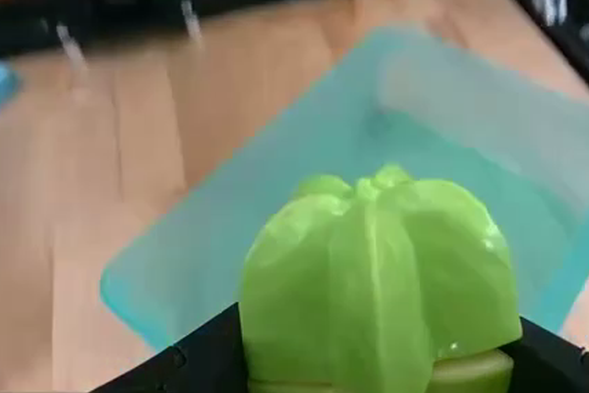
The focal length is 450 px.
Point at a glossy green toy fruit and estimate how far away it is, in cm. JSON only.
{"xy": [380, 287], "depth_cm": 6.8}
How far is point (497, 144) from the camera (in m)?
0.318
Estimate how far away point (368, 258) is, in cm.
6.9
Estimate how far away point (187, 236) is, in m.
0.238
